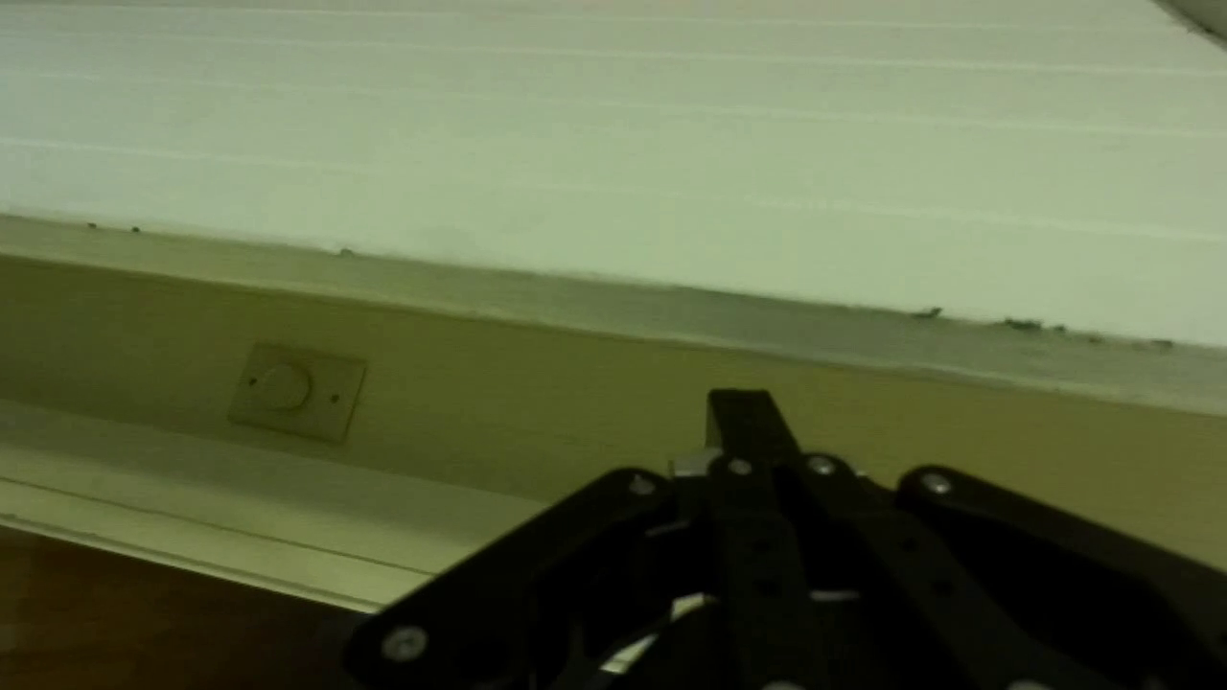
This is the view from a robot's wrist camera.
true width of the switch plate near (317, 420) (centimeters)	7.0
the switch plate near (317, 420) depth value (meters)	0.570
